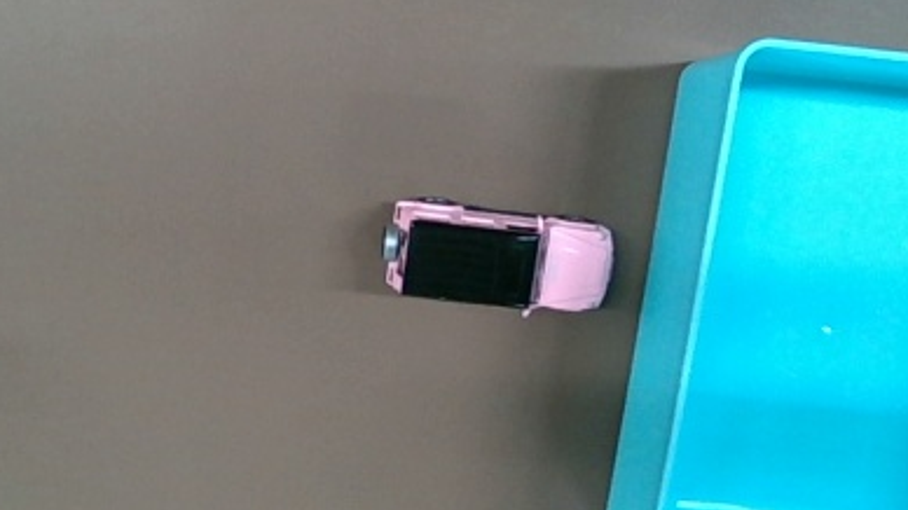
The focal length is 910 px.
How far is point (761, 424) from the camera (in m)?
0.544
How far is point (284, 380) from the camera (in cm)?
54.9
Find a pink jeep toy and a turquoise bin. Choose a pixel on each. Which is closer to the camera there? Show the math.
Pink jeep toy: pixel (448, 251), depth ≈ 48.6 cm
Turquoise bin: pixel (843, 504), depth ≈ 55.0 cm
Comparison: 48.6 < 55.0
Closer to the camera: pink jeep toy
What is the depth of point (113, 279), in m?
0.542
